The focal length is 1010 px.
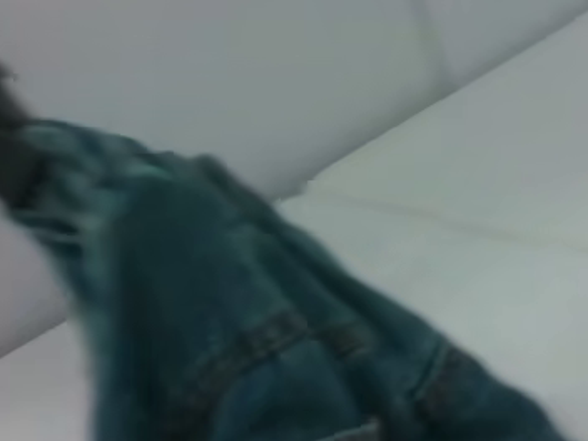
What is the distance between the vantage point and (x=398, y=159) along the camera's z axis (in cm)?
81.9

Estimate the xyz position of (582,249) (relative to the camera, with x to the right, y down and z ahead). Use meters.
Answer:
(0.161, 0.016, 0.560)

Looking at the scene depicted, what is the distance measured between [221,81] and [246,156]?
0.066 metres

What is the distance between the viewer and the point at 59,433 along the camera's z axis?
2.025 ft

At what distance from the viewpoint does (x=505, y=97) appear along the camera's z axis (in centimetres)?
84.7

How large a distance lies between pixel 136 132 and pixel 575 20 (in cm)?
44.6

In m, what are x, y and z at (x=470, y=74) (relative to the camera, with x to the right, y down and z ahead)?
(0.160, -0.133, 0.912)

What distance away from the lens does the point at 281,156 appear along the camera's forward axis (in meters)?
0.844

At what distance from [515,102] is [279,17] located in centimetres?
20.5

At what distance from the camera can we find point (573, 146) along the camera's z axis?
2.282 feet

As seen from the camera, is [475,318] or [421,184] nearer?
[475,318]

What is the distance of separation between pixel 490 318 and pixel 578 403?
10.3 centimetres

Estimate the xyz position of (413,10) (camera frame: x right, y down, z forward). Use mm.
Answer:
(103, -181, 868)

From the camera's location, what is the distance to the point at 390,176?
791 millimetres

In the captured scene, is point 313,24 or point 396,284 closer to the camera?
point 396,284

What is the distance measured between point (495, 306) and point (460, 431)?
0.501ft

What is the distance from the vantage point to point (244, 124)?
82.1cm

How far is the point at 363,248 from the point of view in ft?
2.252

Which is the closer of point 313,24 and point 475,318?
point 475,318

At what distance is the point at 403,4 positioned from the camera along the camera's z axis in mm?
862

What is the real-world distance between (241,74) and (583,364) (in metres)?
0.432
